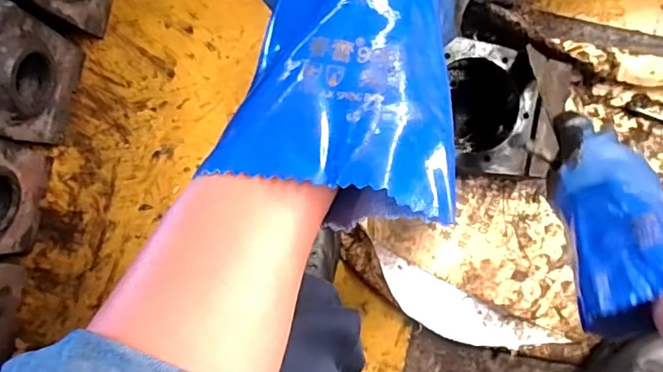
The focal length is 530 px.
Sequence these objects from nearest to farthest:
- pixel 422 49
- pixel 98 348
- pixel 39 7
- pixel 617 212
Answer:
pixel 98 348
pixel 422 49
pixel 617 212
pixel 39 7

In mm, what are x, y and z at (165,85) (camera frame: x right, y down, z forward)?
(-235, -142, 743)

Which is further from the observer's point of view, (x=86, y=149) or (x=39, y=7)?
(x=86, y=149)

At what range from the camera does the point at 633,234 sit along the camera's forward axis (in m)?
0.41

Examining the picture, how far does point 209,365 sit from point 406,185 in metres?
0.10

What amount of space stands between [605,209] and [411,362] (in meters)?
0.37

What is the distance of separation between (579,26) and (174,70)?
55.6cm

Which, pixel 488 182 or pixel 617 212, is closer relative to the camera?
pixel 617 212

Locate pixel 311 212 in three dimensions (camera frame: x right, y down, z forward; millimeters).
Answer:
(-9, 12, 228)

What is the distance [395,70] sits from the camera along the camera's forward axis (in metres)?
0.23

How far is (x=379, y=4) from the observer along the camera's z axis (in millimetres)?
238

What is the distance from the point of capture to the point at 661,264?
1.277 feet

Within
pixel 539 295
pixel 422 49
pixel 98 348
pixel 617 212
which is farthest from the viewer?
pixel 539 295

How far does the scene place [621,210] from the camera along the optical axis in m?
0.43

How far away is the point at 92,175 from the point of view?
2.413ft

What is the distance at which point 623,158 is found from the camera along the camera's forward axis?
469 millimetres

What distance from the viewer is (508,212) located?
714mm

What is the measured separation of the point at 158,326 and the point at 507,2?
65.7cm

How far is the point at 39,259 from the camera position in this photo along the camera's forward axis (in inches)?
28.74

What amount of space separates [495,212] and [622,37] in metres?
0.29

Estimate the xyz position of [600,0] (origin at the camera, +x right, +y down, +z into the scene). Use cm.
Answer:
(35.7, -24.6, 72.7)

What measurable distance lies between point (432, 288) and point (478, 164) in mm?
178

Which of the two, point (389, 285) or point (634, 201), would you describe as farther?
point (389, 285)
